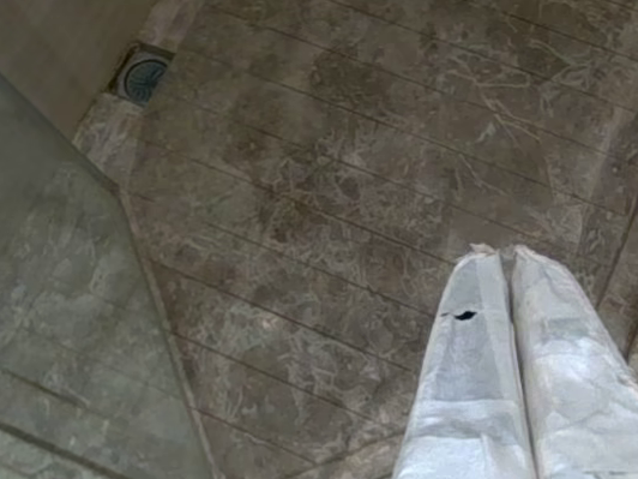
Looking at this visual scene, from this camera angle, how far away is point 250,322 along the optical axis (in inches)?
41.92

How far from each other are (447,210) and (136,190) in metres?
0.438

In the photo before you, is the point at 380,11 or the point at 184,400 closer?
the point at 184,400

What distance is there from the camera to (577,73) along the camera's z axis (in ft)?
3.701

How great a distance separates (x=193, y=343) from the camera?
42.10 inches

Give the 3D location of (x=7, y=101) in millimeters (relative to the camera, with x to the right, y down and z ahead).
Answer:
(-298, -131, 831)

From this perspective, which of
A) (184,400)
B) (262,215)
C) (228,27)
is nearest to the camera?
(184,400)

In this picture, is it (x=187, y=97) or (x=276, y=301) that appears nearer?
(x=276, y=301)

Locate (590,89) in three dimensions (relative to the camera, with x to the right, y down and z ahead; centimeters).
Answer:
(39.4, -21.8, 111.7)

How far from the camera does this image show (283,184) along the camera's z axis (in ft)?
3.698

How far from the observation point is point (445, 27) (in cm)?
118.6

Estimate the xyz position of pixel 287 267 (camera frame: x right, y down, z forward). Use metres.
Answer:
(-0.041, 0.040, 1.082)

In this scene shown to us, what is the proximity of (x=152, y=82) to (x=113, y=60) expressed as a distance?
69 mm

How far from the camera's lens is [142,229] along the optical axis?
1.136 metres

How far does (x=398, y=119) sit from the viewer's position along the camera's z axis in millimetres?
1143

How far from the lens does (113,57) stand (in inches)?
48.68

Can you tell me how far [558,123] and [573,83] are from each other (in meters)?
0.069

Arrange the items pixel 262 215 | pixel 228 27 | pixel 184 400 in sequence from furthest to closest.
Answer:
pixel 228 27
pixel 262 215
pixel 184 400

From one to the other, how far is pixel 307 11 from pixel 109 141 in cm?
34.8

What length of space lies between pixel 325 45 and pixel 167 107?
0.813 ft

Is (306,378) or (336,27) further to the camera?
(336,27)

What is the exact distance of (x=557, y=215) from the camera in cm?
106.0

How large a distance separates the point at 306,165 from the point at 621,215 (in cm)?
44.8
